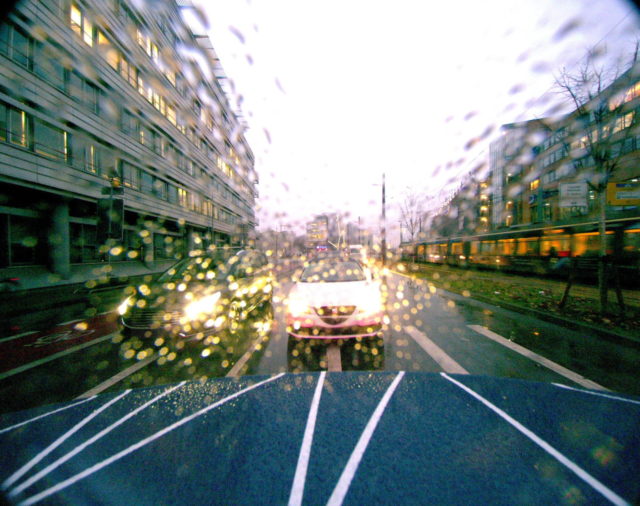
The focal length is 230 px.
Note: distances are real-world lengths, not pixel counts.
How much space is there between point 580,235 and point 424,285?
28.7ft

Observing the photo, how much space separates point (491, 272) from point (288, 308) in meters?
20.1

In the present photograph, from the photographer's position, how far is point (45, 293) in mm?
10341

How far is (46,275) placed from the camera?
10.8 meters

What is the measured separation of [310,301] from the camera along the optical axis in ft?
13.3

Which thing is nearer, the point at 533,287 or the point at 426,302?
the point at 426,302

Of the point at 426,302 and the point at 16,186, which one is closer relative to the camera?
the point at 426,302

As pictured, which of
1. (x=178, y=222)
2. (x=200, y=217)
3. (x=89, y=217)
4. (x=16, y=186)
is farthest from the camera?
(x=200, y=217)

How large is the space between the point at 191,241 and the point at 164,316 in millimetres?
22184

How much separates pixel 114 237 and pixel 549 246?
22.9 meters

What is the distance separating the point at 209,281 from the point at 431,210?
23638 millimetres

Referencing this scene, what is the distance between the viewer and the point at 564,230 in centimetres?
1235

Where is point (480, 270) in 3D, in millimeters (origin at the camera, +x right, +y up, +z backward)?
(14030, -1536, -20140)

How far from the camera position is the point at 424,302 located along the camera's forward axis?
24.3ft

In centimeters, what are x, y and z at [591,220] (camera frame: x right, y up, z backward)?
(1337, 157, -1126)

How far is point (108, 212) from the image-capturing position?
10.9 meters

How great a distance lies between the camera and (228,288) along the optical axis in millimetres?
4622

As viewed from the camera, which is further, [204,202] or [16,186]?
[204,202]

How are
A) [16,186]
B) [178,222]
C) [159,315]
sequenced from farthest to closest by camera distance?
[178,222]
[16,186]
[159,315]

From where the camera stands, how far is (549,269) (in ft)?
43.1

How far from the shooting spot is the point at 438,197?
23708 mm

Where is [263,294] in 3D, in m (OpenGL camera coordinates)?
(-1.62, -1.18, -6.69)

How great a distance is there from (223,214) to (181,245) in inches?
352
